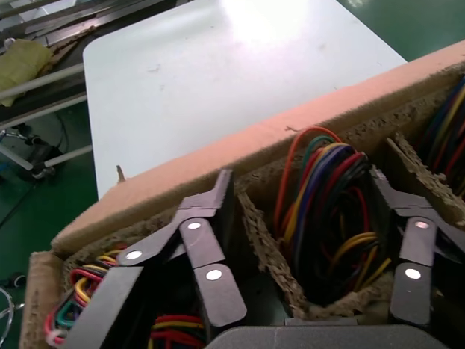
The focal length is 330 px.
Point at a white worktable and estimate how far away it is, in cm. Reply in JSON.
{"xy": [248, 51], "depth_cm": 69.2}
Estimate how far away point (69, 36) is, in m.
1.496
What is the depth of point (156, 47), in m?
0.757
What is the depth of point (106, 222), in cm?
16.9
